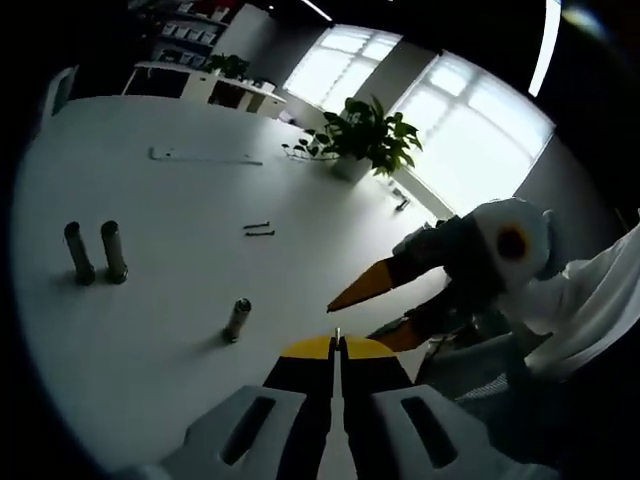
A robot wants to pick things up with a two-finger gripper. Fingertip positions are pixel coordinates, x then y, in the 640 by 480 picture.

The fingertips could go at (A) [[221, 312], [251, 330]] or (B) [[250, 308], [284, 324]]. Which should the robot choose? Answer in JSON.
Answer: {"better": "A", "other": "finger_hits_object"}

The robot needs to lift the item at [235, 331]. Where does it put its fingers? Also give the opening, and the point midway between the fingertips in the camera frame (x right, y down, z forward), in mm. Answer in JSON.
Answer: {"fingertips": [[218, 312], [254, 331]], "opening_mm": 37, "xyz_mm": [-86, 68, 164]}

